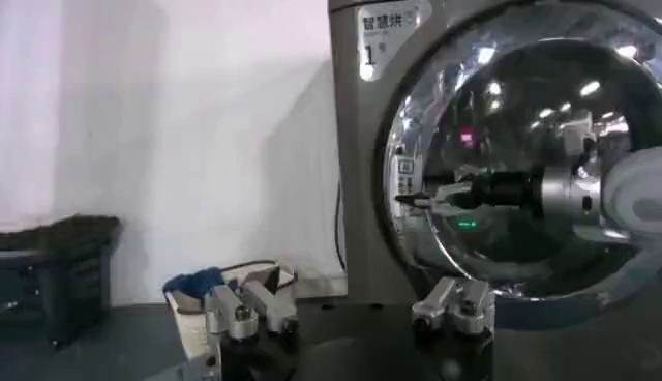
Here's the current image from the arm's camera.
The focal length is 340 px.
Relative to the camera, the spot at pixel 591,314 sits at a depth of 0.476 meters.
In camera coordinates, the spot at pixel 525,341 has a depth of 0.488 meters.
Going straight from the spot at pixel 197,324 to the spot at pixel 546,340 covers 0.549 meters.
